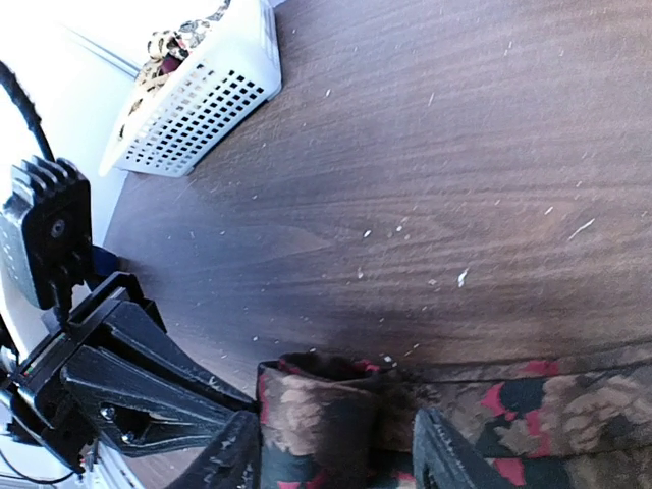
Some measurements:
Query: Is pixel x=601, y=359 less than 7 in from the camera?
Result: yes
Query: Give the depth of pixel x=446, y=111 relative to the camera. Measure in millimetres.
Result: Looks like 202 mm.
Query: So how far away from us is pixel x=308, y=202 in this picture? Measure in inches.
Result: Looks like 9.9 in.
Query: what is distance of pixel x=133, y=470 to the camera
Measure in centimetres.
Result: Around 29.0 cm.
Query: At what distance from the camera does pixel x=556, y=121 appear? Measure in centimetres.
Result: Somewhere near 15.2 cm.
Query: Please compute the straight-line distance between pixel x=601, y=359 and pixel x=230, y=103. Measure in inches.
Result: Close to 14.3 in.
